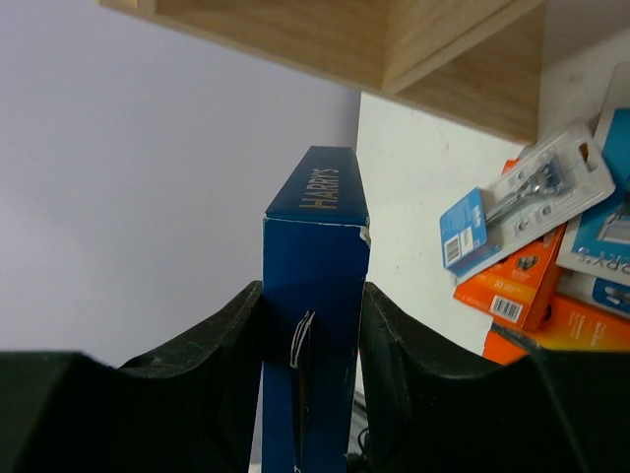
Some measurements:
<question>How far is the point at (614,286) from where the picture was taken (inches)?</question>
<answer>13.1</answer>
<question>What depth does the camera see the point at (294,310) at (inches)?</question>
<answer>5.0</answer>
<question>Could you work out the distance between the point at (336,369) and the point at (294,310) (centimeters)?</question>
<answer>2.6</answer>
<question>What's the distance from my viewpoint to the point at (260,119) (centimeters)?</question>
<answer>81.5</answer>
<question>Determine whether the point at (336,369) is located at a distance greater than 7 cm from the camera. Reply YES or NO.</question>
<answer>YES</answer>
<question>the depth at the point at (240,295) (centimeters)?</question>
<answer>12.5</answer>
